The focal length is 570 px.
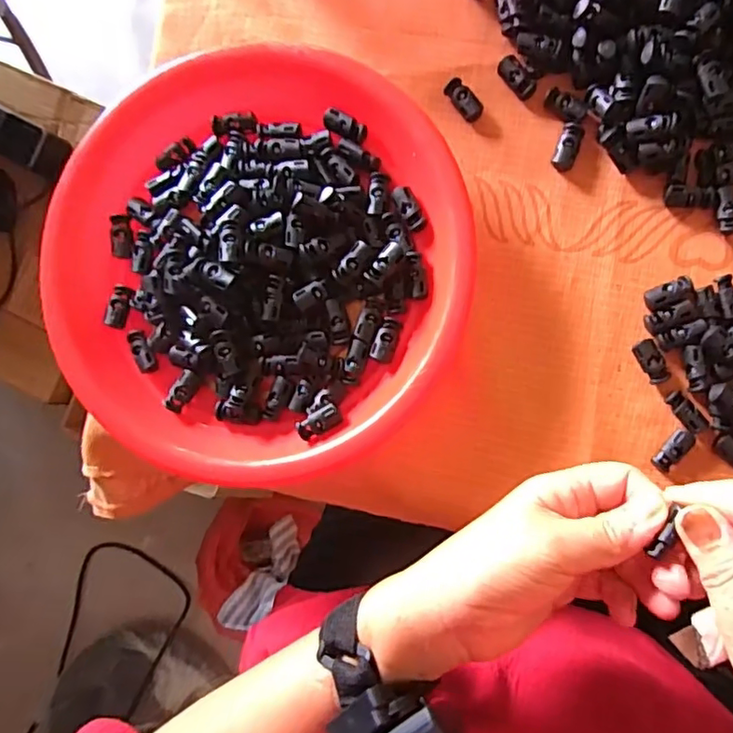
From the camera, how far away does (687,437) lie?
1.038ft

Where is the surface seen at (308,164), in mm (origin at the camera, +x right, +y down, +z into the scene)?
(-32, -120, 353)

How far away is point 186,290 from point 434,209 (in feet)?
0.509

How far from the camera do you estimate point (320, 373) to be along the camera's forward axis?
0.349 meters

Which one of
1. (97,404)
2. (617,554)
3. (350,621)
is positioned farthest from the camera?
(97,404)

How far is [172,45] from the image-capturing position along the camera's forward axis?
16.79 inches

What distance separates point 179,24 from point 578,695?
0.505m

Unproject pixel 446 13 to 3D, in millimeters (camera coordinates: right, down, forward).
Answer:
(55, -231, 382)

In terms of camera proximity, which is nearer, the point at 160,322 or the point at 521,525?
the point at 521,525

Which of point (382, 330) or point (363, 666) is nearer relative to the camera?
point (363, 666)

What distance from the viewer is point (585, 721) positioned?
0.979ft

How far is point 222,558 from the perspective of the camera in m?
0.856

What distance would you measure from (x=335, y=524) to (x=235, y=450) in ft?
0.517

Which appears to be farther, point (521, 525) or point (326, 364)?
point (326, 364)

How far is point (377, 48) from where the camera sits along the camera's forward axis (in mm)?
388

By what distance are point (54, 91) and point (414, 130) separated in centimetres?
67.2

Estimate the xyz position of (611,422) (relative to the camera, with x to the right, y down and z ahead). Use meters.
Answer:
(0.150, 0.034, 0.334)

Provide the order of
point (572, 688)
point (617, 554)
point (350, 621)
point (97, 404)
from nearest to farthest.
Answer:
point (617, 554), point (350, 621), point (572, 688), point (97, 404)

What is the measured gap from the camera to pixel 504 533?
0.863ft

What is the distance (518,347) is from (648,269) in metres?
0.092

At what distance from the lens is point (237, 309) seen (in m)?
0.358

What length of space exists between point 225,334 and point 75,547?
1.081 meters

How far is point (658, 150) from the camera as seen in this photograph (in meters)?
0.325
